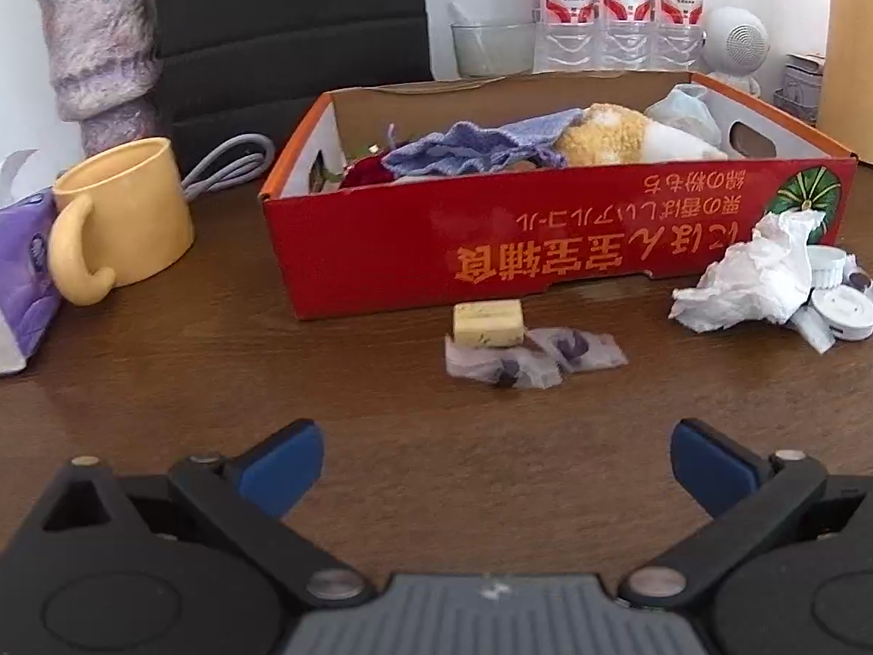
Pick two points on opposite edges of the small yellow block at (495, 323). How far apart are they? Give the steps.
True span ≈ 3.3 cm
Opposite edges: (452, 323), (524, 323)
Span in pixels = 524 - 452 = 72 px
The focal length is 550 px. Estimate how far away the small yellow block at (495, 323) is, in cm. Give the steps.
Distance from the camera = focal length · true span / span in pixels = 550 · 3.3 / 72 = 25.2 cm
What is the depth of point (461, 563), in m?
0.162
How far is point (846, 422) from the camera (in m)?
0.198
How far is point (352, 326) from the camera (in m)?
0.272
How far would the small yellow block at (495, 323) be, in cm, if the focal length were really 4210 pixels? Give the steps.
Distance from the camera = focal length · true span / span in pixels = 4210 · 3.3 / 72 = 193.0 cm
